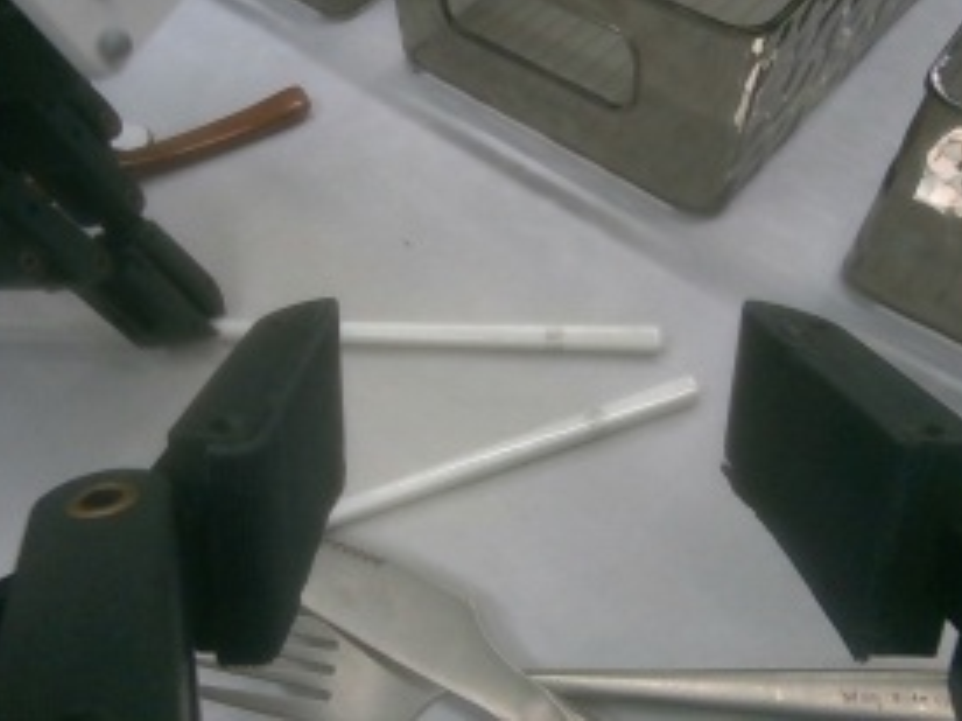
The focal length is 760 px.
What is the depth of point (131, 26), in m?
0.149
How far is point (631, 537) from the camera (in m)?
0.202
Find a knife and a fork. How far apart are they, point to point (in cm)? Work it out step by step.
Knife: pixel (400, 614), depth ≈ 18.6 cm
Fork: pixel (337, 680), depth ≈ 18.3 cm
Gap across the image ≈ 2.1 cm
Depth gap = 18.6 − 18.3 = 0.3 cm
Straight-line distance = √(gap across the image² + depth gap²) = √(2.1² + 0.3²) = 2.1 cm
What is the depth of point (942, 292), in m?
0.214
